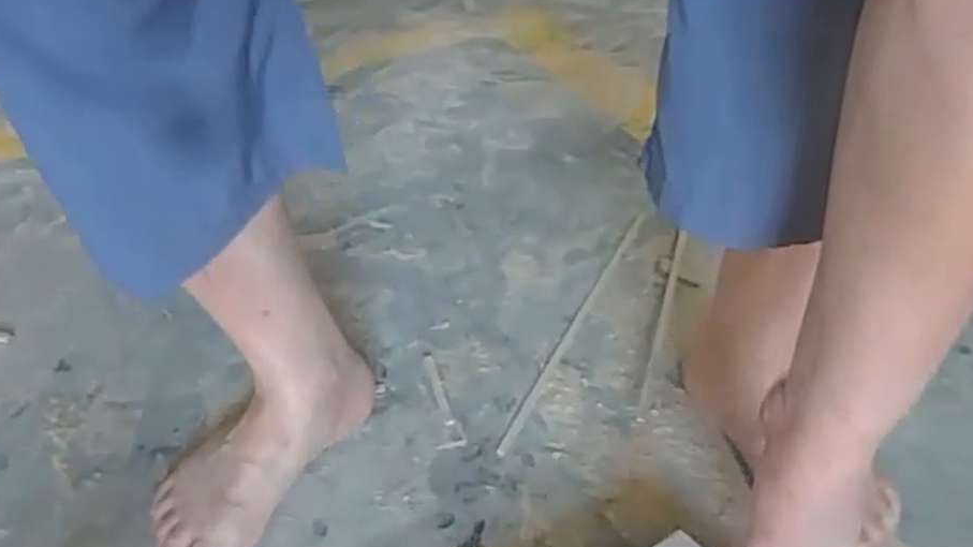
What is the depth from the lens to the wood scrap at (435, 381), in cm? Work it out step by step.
Opposite edges: (426, 352), (446, 418)
Real size across the view: about 6.5 cm
Size in pixels = sqrt((446 - 426)^2 + (418 - 352)^2) = 69 px
Focal length: about 820 px
Distance = focal length * real size / size in pixels = 820 * 6.5 / 69 = 77.2 cm
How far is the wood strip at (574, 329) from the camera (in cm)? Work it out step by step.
Opposite edges: (642, 213), (497, 455)
Real size across the view: about 28.6 cm
Size in pixels = sqrt((642 - 497)^2 + (455 - 213)^2) = 282 px
Distance = focal length * real size / size in pixels = 820 * 28.6 / 282 = 83.2 cm
